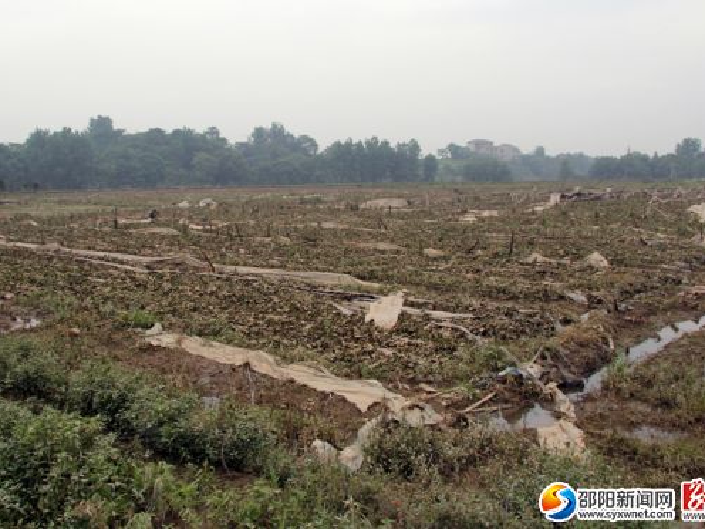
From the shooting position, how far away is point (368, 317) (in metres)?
10.8

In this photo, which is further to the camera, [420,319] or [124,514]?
[420,319]

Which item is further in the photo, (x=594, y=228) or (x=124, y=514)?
(x=594, y=228)

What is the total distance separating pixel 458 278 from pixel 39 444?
11194 millimetres

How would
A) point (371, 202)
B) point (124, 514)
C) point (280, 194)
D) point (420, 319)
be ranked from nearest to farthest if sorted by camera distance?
point (124, 514) → point (420, 319) → point (371, 202) → point (280, 194)

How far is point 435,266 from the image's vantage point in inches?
639

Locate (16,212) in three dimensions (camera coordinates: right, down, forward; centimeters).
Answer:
(-2022, -312, 3462)

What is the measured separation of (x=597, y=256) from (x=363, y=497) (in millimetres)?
13611

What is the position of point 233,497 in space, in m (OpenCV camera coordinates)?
(-0.97, 1.90, 4.80)

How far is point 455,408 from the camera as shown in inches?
297

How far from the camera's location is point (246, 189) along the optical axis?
65.8 metres

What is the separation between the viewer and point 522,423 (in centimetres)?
740

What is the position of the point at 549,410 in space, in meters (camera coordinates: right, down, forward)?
(2.52, 1.87, 7.70)

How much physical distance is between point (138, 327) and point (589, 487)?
8010 mm

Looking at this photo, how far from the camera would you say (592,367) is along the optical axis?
9243 mm

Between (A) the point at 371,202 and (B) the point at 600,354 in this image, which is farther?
(A) the point at 371,202

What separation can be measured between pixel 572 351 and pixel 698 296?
18.5 feet

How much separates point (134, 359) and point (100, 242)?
13545 mm

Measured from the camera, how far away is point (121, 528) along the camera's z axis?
4.42 meters

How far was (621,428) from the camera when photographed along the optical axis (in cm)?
720

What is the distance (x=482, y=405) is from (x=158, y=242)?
16429mm

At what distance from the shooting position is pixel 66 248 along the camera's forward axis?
1897 cm

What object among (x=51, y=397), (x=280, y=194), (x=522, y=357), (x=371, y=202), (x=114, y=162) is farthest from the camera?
(x=114, y=162)
